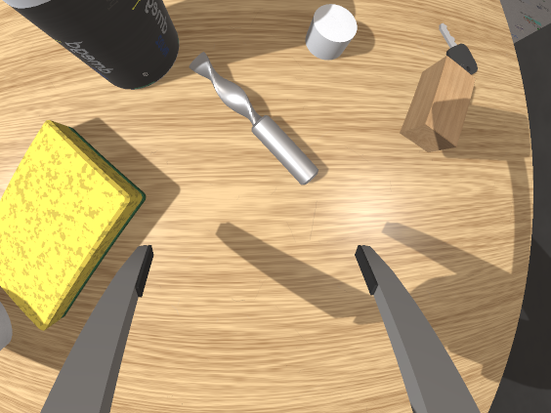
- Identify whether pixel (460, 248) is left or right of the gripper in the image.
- Right.
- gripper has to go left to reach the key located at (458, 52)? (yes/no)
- No.
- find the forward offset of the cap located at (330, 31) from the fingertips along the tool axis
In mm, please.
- 67 mm.
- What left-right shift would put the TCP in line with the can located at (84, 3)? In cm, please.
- Left by 6.0 cm.
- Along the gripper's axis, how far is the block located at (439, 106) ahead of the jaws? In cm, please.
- 4.0 cm.
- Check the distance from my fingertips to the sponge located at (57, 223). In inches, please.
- 4.2 in.
